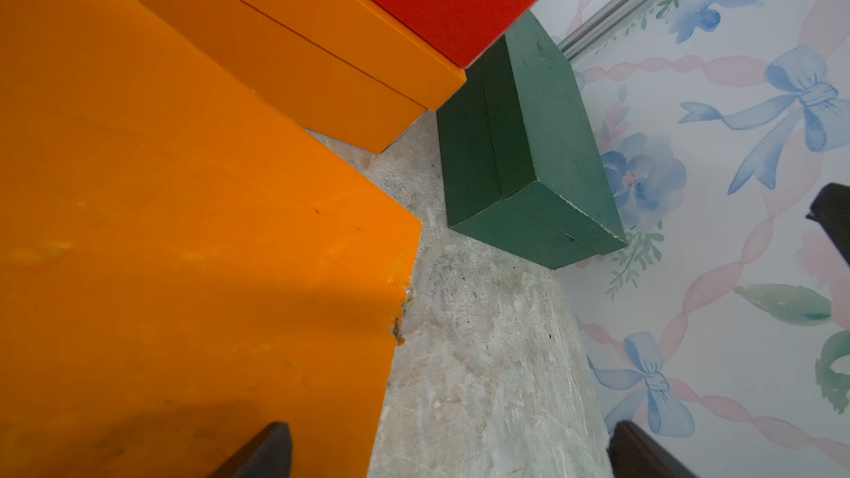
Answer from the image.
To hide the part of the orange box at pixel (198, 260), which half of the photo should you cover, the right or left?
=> Left
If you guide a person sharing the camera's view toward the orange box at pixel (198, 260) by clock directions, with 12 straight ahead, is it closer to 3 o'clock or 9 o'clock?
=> 9 o'clock
